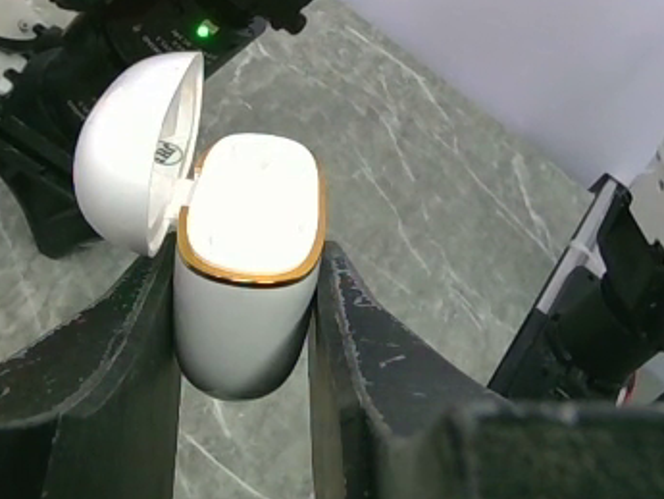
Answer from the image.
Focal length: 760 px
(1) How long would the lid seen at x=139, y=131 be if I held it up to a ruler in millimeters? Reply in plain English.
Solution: I'd say 32 mm.
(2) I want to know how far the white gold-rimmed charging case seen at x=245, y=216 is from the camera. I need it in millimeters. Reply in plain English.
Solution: The camera is 118 mm from the white gold-rimmed charging case seen at x=245, y=216.
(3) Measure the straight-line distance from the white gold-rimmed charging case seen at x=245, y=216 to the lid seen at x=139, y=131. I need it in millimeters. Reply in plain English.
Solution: 21 mm or so.
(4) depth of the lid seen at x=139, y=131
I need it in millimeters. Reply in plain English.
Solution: 114 mm from the camera.
